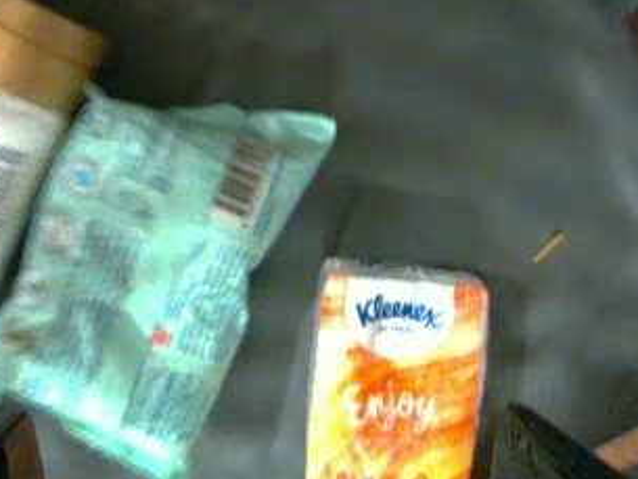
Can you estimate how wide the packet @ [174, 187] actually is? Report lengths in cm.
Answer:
7.0cm.
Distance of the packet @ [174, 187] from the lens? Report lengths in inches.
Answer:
8.0in.
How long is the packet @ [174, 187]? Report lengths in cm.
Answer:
10.6cm.
